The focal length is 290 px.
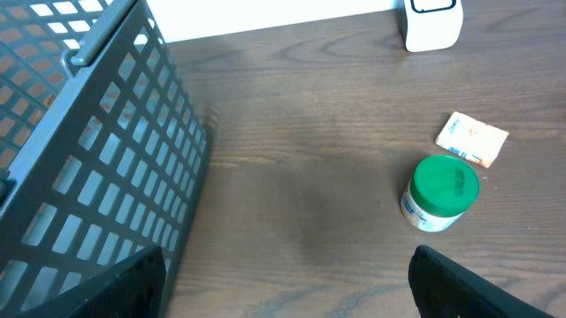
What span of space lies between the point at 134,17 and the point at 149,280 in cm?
23.4

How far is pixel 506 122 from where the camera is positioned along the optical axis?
1.380ft

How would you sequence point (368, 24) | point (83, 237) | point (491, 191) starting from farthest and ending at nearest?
point (368, 24) → point (491, 191) → point (83, 237)

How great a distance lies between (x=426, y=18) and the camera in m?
0.469

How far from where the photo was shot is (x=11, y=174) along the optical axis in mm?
156

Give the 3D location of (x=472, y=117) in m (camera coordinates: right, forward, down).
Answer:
(0.265, 0.404, -0.059)

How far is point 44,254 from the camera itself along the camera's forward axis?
18.4 centimetres

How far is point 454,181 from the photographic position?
307mm

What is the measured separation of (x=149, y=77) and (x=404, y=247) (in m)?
0.352

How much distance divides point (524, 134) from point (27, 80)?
705 millimetres

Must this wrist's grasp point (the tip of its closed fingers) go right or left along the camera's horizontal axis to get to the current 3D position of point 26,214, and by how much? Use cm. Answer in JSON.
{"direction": "left", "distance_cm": 14.9}

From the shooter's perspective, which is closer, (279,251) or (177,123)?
(177,123)

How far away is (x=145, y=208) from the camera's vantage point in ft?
0.961

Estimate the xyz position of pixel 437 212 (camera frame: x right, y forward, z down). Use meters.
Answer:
(0.163, 0.307, 0.057)

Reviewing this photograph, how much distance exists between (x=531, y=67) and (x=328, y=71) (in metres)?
0.327

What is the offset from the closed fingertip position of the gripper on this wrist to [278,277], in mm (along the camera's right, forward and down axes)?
(-9, 271, 118)

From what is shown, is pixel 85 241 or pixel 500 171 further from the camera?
pixel 500 171

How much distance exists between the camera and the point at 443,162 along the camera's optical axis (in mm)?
319

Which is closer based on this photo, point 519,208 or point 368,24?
point 519,208

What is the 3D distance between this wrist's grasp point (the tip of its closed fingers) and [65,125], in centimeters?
17.3

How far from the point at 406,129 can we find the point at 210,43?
45.1 cm

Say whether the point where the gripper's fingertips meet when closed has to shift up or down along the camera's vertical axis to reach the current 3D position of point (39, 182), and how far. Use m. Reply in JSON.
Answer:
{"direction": "up", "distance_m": 0.020}

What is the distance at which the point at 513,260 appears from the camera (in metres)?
0.333

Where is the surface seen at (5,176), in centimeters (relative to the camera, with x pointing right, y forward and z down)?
(-15.0, 15.3, 0.9)

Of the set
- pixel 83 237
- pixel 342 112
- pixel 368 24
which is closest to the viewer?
pixel 83 237

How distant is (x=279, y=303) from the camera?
351 mm

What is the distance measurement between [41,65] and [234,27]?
367mm
